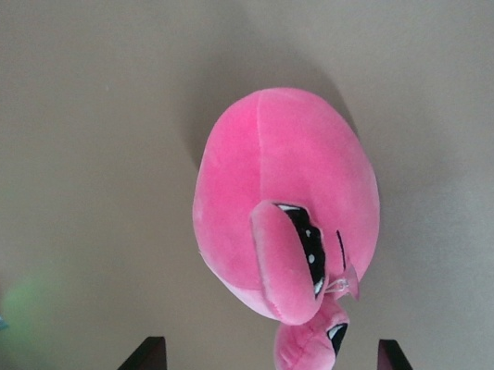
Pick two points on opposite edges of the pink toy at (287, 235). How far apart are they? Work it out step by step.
Real size ≈ 12.2 cm
Edge pixels: (194, 204), (369, 262)
Size in the image = √((369 − 194)² + (262 − 204)²) = 184 px
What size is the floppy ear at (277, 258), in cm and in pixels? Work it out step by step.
Real size ≈ 6.0 cm
Edge pixels: (255, 208), (305, 321)
Size in the image = √((305 − 255)² + (321 − 208)²) = 124 px
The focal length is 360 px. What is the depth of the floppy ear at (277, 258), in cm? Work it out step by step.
Distance = focal length × real size / size in the image = 360 × 6.0 / 124 = 17.4 cm
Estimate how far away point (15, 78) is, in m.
0.343
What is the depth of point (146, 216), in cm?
39.1
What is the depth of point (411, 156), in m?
0.306
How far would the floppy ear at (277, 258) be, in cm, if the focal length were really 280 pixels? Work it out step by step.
Distance = focal length × real size / size in the image = 280 × 6.0 / 124 = 13.5 cm
